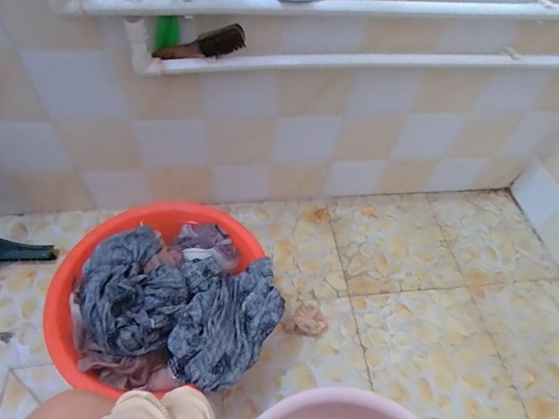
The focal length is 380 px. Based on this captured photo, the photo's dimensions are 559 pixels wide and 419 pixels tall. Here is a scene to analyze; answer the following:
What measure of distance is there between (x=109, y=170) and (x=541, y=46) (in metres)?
0.936

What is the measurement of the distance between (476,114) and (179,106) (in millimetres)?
624

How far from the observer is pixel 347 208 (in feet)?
3.298

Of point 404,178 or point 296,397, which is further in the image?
point 404,178

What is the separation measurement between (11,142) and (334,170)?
683 millimetres

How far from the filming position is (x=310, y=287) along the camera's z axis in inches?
33.79

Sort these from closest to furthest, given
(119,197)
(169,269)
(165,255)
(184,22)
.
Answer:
(184,22) < (169,269) < (165,255) < (119,197)

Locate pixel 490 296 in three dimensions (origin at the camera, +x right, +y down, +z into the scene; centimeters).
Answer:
(48.7, 20.1, 87.0)

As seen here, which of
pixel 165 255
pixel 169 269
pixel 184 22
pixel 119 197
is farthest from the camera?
pixel 119 197

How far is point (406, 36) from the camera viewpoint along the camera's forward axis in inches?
27.63

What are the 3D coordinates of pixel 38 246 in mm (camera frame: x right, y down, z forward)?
(-505, 77, 789)

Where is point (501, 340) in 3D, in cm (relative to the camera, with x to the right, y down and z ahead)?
(47.5, 28.0, 80.5)

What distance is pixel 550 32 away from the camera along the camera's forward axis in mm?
707

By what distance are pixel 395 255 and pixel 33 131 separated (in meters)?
0.823

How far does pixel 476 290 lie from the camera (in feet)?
2.880

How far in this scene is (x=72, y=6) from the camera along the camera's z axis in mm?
525

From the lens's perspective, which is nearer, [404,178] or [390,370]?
[390,370]

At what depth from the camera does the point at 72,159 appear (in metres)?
0.809

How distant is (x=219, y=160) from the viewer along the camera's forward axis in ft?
2.907

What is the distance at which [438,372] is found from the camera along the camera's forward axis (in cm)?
76.3

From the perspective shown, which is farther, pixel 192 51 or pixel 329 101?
pixel 329 101

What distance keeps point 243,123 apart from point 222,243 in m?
0.253

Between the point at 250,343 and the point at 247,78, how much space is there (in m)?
0.457
